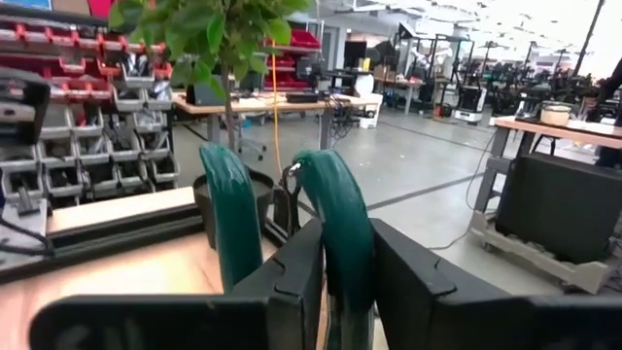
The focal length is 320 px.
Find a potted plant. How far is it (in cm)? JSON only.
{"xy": [212, 30], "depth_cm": 31.6}
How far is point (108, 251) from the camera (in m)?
0.437
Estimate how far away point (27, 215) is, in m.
0.468
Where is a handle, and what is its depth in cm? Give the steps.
Position in the image: (238, 238)
Edge pixels: (215, 218), (256, 210)
Apparent size = √((256 - 215)² + (218 - 210)²) = 42 px
Actual size ≈ 1.4 cm
Distance = focal length · actual size / apparent size = 320 · 1.4 / 42 = 10.7 cm
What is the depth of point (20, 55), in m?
1.553
